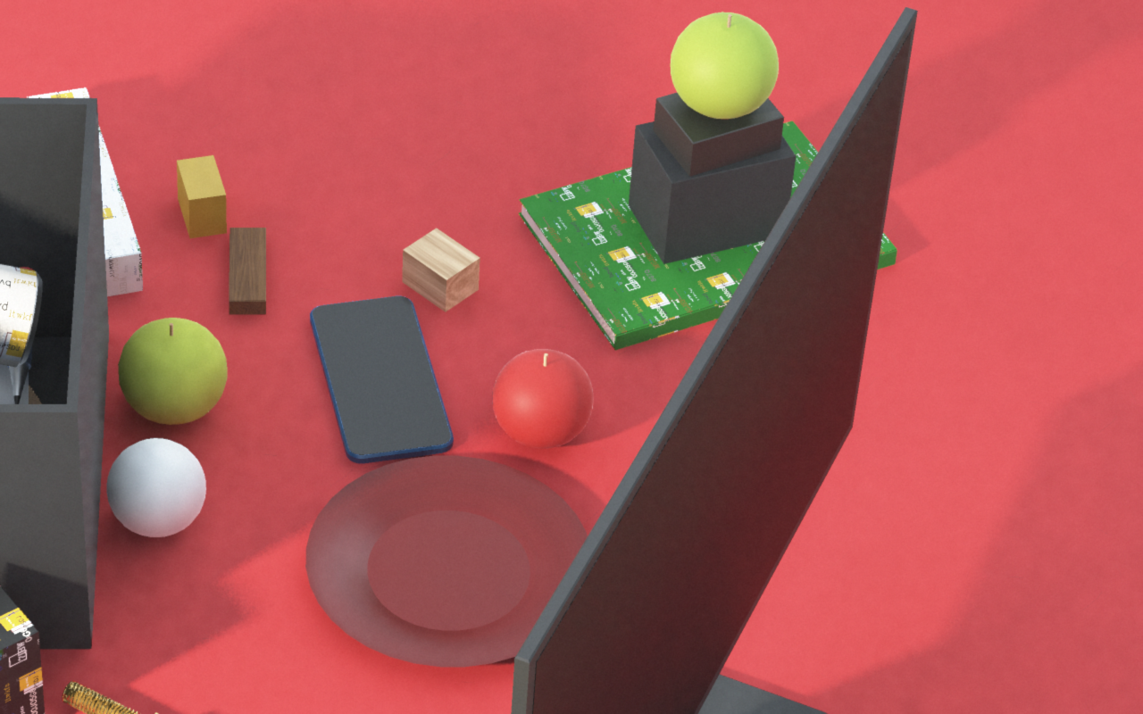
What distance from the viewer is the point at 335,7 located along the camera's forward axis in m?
2.80

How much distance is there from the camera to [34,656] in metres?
2.20

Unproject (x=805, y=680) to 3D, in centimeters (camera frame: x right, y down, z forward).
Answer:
(15.4, 21.4, 232.0)

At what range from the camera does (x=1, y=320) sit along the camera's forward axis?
233.0 cm

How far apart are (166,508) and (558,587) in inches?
24.69

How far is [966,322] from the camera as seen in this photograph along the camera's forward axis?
2.58 meters

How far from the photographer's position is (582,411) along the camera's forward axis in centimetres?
243.1

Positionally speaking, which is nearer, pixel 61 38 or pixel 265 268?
pixel 265 268

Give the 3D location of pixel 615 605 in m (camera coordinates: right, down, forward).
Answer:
(0.024, 0.132, 1.869)

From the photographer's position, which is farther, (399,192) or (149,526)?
(399,192)

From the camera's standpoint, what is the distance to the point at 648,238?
2602mm

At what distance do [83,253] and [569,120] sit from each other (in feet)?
1.87

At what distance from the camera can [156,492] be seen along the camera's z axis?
2.33 meters

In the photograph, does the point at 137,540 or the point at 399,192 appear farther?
the point at 399,192

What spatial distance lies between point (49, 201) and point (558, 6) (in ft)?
1.83

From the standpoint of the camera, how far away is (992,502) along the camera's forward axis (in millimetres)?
2447

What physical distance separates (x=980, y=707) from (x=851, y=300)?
0.30 metres
